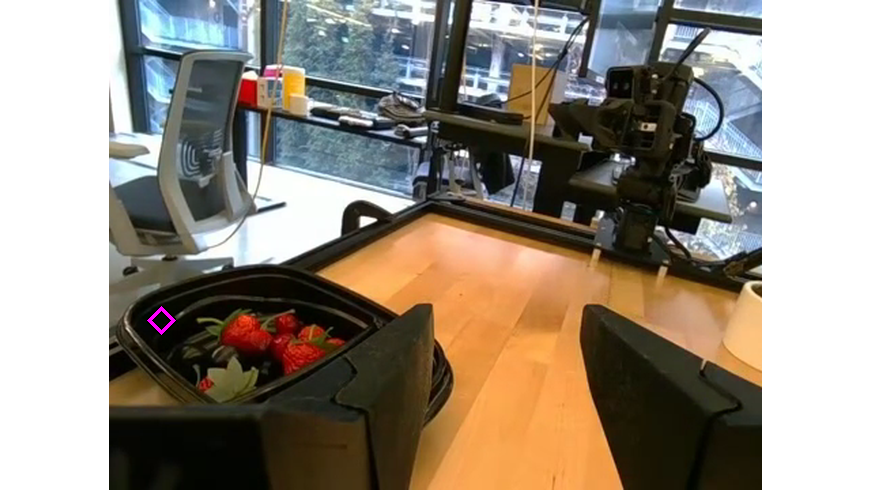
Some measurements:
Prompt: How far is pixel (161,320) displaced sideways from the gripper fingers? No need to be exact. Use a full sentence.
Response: The lateral shift required before the jaws line up with pixel (161,320) is 10 inches to the left.

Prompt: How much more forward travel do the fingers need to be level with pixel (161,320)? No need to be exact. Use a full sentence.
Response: Along where the gripper points, the separation between its tips and pixel (161,320) is 8 inches.

